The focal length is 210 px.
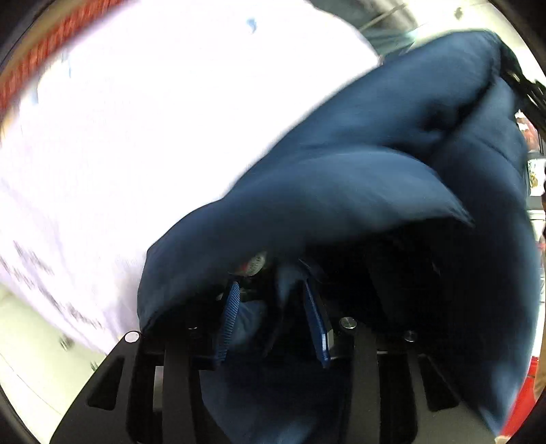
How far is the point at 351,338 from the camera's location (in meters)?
0.067

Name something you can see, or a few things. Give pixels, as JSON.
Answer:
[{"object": "dark navy padded jacket", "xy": [358, 191]}]

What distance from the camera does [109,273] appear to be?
16.0 cm

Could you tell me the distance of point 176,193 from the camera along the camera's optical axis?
0.189 meters

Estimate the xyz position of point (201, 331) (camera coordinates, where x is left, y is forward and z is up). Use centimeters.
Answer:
(2.9, 7.4, -4.0)

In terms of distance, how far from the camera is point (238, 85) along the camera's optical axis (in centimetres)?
20.9

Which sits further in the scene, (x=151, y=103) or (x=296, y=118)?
(x=296, y=118)

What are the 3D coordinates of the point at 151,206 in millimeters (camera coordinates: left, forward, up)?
(119, 179, 24)

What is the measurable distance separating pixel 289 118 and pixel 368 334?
0.248 m

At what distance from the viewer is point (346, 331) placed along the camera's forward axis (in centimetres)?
7.1

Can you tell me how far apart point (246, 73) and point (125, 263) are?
0.864ft

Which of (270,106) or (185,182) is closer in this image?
(185,182)

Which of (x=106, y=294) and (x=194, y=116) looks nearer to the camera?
(x=106, y=294)

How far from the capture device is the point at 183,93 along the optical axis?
0.604ft

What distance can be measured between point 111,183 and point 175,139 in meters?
0.081

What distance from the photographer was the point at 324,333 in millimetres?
71

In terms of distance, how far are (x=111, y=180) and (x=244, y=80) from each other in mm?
194

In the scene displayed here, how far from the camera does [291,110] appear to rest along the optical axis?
9.38 inches
